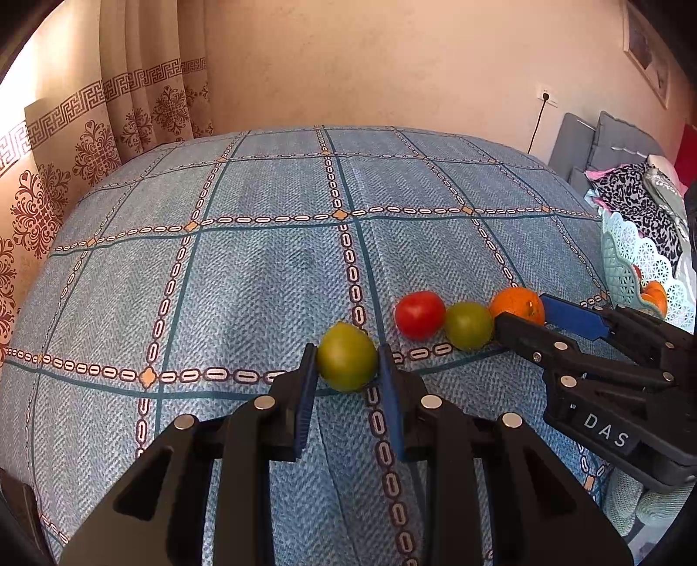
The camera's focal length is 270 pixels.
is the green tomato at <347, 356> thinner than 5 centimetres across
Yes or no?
yes
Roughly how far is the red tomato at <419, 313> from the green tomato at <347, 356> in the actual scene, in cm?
4.8 centimetres
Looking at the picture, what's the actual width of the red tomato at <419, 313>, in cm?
2.8 centimetres
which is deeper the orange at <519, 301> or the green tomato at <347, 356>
the orange
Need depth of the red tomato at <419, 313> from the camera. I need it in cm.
13.5 centimetres
